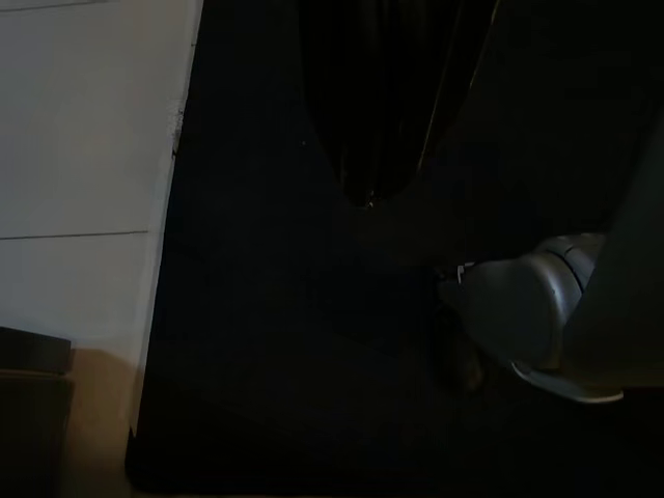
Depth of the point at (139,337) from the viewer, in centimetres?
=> 57.0cm
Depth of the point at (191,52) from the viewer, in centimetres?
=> 67.5cm
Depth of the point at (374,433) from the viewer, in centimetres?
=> 51.9cm
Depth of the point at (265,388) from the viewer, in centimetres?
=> 54.2cm
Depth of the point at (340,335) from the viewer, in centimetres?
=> 55.2cm
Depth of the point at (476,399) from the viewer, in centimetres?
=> 51.8cm
